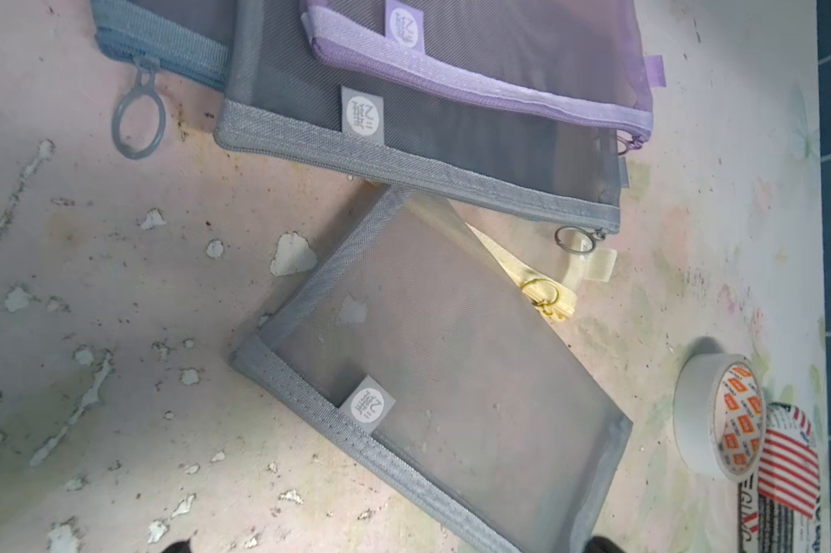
[request] Would the grey pouch at (486, 425) be too far away for the gripper fingertips to reach if they can move at most 31 cm in a straight line? Reply YES or NO.
[reply] NO
[request] In this wrist camera shot, should the lilac pouch at (517, 21) be moved to the right or to the left to line up with the gripper?
[reply] Left
[request] In the picture, does the path from the lilac pouch at (517, 21) to the grey pouch at (486, 425) go down or up?
[reply] Down
[request] Assess: does a 10 cm forward motion of the gripper leave the fingertips short of the lilac pouch at (517, 21)? Reply YES or NO.
[reply] YES
